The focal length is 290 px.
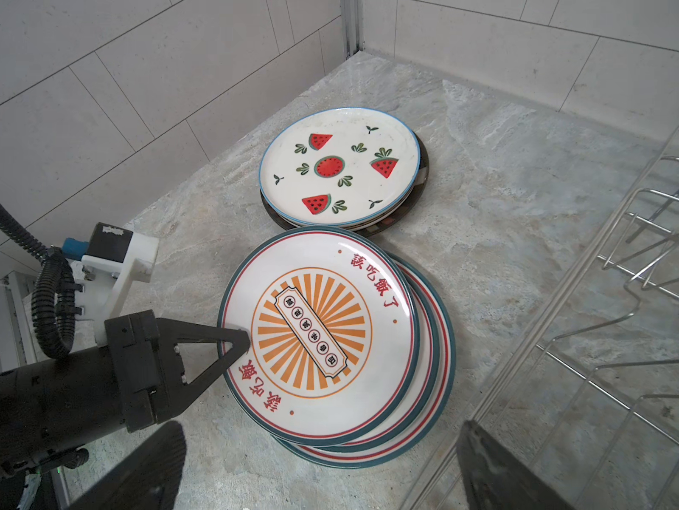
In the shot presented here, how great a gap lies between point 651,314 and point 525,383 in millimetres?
133

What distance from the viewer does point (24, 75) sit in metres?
0.324

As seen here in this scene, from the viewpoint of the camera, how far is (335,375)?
0.244m

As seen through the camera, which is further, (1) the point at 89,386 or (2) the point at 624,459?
(2) the point at 624,459

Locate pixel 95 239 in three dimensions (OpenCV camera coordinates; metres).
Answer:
(-0.179, -0.011, 0.194)

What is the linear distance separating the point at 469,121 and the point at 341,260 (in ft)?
1.018

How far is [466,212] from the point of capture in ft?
1.200

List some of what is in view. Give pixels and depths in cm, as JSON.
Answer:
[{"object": "watermelon-print plate", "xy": [339, 168], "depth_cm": 38.6}, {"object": "orange-sunburst plate", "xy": [318, 331], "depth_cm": 26.1}]

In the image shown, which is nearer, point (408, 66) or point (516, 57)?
point (516, 57)

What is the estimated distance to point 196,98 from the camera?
1.566ft

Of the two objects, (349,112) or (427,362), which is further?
(349,112)

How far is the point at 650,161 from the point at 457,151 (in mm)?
205

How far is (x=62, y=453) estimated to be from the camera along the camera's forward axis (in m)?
0.157

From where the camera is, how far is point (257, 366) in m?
0.247

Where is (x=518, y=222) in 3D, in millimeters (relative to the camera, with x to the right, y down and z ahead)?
(202, -32, 350)

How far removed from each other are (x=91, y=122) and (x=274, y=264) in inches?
14.13

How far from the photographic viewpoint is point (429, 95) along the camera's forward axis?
496 mm

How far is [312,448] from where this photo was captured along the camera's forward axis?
0.222 metres
